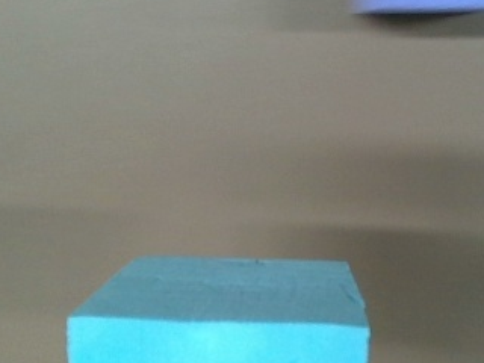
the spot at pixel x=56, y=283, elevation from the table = 0.0 centimetres.
